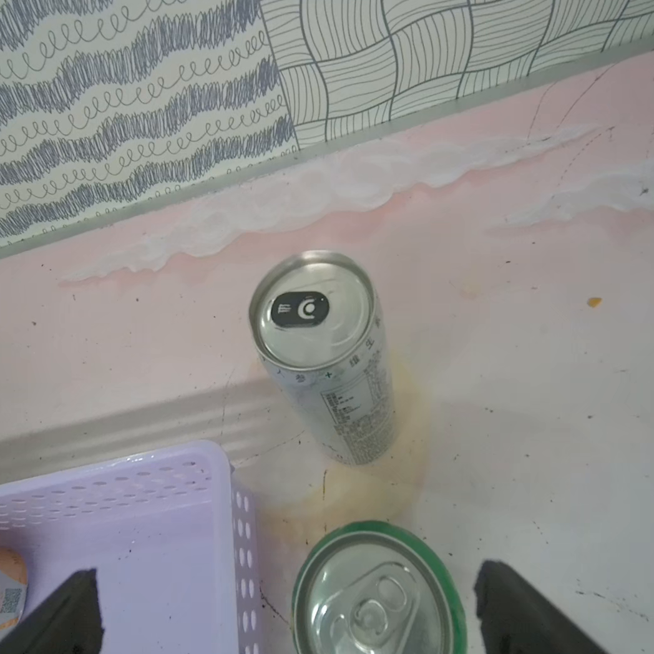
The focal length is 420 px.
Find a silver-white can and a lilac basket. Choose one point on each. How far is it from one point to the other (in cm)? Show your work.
Silver-white can: at (313, 304), depth ≈ 17.6 cm
Lilac basket: at (151, 518), depth ≈ 30.6 cm
Offset across the image ≈ 17.2 cm
Depth offset = 30.6 − 17.6 = 13.0 cm
Straight-line distance = √(offset across the image² + depth offset²) = √(17.2² + 13.0²) = 21.6 cm
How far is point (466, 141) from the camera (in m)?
0.38
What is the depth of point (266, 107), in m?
0.42
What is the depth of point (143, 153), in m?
0.45
